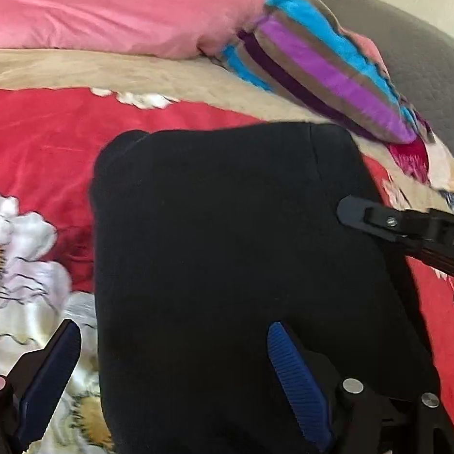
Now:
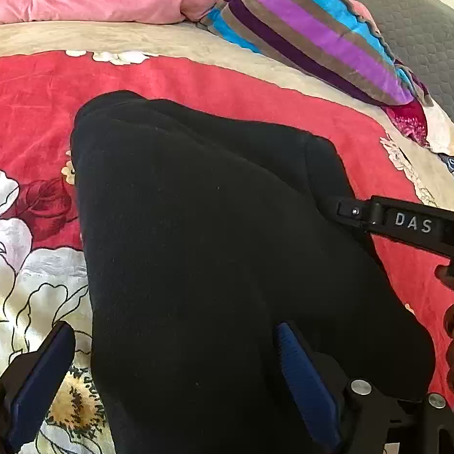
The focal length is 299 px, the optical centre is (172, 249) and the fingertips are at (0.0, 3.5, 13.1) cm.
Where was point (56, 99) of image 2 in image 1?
[86, 142]
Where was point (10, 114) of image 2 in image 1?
[43, 154]
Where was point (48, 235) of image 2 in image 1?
[84, 279]
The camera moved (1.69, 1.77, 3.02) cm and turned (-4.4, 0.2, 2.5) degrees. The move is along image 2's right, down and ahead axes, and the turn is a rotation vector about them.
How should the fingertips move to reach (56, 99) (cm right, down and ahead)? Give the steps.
In image 1: (86, 142)
Lens distortion: too large to triangulate
Depth ≈ 25.3 cm
Right of the camera ≈ -11.4 cm
Down from the camera ≈ -14.9 cm
From the fingertips = (right, down, depth) - fingertips = (-11.4, -14.9, 25.3) - (0.0, 3.5, 13.1) = (-11.4, -18.4, 12.2) cm
Would the fingertips close on that exact spot? no
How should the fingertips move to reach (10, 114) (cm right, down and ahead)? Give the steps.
In image 1: (43, 154)
Lens distortion: too large to triangulate
Depth ≈ 22.7 cm
Right of the camera ≈ -15.1 cm
Down from the camera ≈ -12.6 cm
From the fingertips = (right, down, depth) - fingertips = (-15.1, -12.6, 22.7) - (0.0, 3.5, 13.1) = (-15.1, -16.1, 9.6) cm
Would the fingertips close on that exact spot? no
